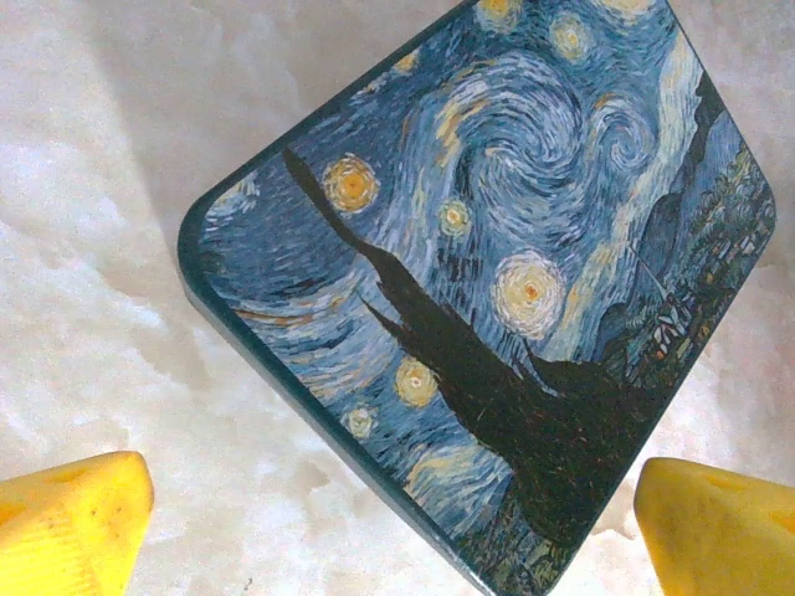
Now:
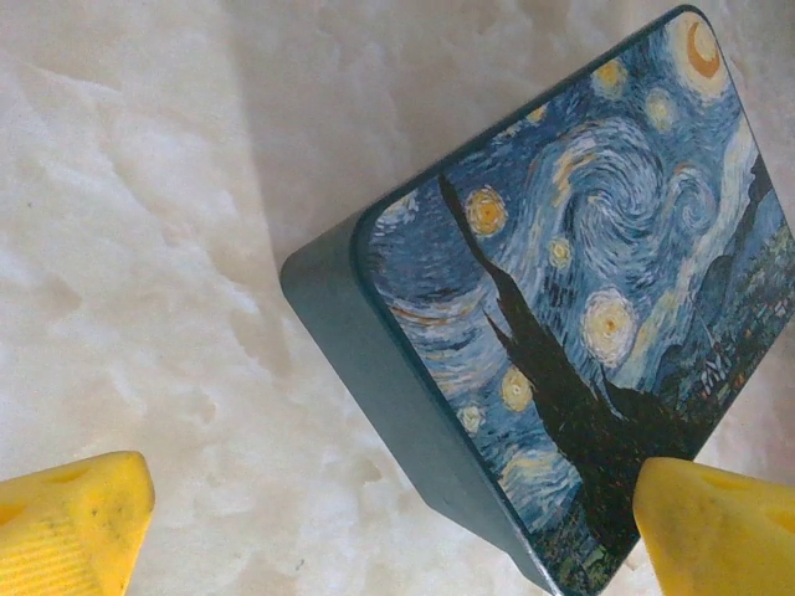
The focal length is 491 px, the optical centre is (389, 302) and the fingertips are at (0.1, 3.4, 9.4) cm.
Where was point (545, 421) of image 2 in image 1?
[458, 412]
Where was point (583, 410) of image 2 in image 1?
[505, 393]
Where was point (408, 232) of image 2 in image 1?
[249, 222]
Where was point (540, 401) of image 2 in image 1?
[449, 391]
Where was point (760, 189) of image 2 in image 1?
[710, 112]
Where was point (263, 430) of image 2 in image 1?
[187, 449]
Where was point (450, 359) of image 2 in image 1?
[323, 360]
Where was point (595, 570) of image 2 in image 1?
[541, 568]
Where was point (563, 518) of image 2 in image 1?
[493, 516]
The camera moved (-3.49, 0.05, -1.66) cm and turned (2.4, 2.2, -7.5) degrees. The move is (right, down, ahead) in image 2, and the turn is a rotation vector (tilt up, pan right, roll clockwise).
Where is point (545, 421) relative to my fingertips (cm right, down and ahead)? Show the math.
Match in image 1: (458, 412)
Lens distortion: small
Corrected for the turn = (458, 412) rotated by (-2.4, -2.2, 7.5) degrees = (423, 440)
Disparity in x = 423 - 545 = -122 px
Pixels from centre = 423 - 389 = 34 px
Depth = (focal length * move right - pixels from centre * move ahead) / disparity = (491 * (-3.49) - 34 * (-1.66)) / (-122) = (-1713.59 - (-56.44)) / (-122) = -1657.15 / (-122) = 13.6 cm
Right of the camera = (x - centre x) * depth / focal length = (545 - 389) * 13.6 / 491 = 4.3 cm
Down from the camera = (y - centre y) * depth / focal length = (421 - 302) * 13.6 / 491 = 3.3 cm
From the fingertips = (right, down, depth) - fingertips = (4.3, 3.3, 13.6) - (0.1, 3.4, 9.4) = (4.2, -0.1, 4.2) cm
Between the fingers? no
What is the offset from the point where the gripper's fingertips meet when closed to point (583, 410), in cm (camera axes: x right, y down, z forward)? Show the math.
Match in image 1: (505, 393)
Lens distortion: small
Corrected for the turn = (505, 393) rotated by (-2.4, -2.2, 7.5) degrees = (472, 427)
Disparity in x = 472 - 583 = -111 px
Pixels from centre = 472 - 389 = 83 px
Depth = (focal length * move right - pixels from centre * move ahead) / disparity = (491 * (-3.49) - 83 * (-1.66)) / (-111) = (-1713.59 - (-137.78)) / (-111) = -1575.81 / (-111) = 14.2 cm
Right of the camera = (x - centre x) * depth / focal length = (583 - 389) * 14.2 / 491 = 5.6 cm
Down from the camera = (y - centre y) * depth / focal length = (410 - 302) * 14.2 / 491 = 3.1 cm
From the fingertips = (right, down, depth) - fingertips = (5.6, 3.1, 14.2) - (0.1, 3.4, 9.4) = (5.5, -0.3, 4.8) cm
Between the fingers? no
